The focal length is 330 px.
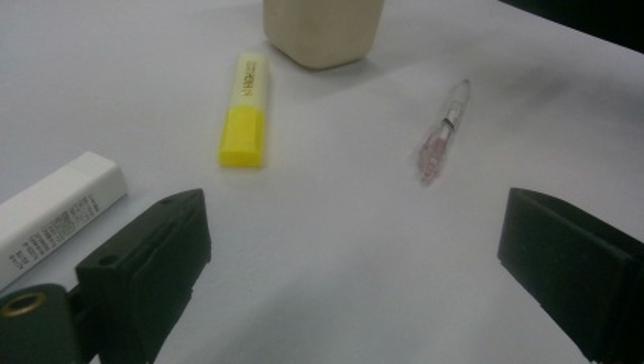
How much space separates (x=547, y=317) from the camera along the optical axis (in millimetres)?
151

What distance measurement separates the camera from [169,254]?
0.07 metres

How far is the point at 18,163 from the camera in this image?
0.17 m

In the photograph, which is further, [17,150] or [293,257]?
[17,150]

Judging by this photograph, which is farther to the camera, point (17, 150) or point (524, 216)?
point (17, 150)

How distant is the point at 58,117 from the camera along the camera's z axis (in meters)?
0.20

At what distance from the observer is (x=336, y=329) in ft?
0.44

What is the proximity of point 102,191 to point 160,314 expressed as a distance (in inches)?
4.26

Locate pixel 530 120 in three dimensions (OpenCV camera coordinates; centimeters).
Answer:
(17.3, -5.1, 27.2)

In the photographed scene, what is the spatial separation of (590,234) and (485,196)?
142 millimetres

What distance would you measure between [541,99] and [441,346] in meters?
0.27

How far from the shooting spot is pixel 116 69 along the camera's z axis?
24.0 centimetres

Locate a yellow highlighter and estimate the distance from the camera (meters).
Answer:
(245, 111), 0.203 meters

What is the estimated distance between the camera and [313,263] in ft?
0.50

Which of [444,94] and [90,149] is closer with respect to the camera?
[90,149]

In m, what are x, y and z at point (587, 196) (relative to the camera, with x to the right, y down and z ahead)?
(0.174, 0.009, 0.215)

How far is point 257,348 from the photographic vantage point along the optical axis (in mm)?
125

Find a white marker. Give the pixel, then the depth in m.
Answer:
[53, 213], 0.130 m

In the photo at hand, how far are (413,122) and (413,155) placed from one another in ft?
0.13
